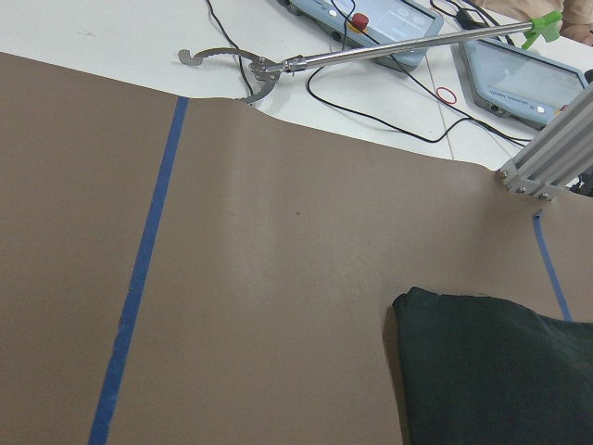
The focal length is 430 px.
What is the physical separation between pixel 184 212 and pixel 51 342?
0.437ft

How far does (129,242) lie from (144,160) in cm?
8.2

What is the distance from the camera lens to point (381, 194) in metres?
0.434

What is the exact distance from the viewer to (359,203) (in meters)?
0.419

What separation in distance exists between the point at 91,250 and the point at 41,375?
0.295 ft

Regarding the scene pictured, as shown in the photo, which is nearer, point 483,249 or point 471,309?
point 471,309

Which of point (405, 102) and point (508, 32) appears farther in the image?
point (508, 32)

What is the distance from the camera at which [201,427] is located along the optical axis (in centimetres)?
27.2

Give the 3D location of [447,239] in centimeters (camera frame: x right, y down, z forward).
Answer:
(14.9, 1.4, 42.7)

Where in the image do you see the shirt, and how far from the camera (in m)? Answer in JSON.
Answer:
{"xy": [491, 372], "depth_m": 0.344}

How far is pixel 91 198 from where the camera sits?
0.336 meters

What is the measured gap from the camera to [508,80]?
0.828 metres

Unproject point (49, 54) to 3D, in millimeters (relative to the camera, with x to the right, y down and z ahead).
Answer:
(-314, -217, 545)

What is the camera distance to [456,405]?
0.324 metres

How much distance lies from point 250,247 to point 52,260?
0.144 meters

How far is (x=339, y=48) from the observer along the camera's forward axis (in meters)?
0.749

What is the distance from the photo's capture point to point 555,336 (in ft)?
1.253

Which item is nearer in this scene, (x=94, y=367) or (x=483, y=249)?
(x=94, y=367)
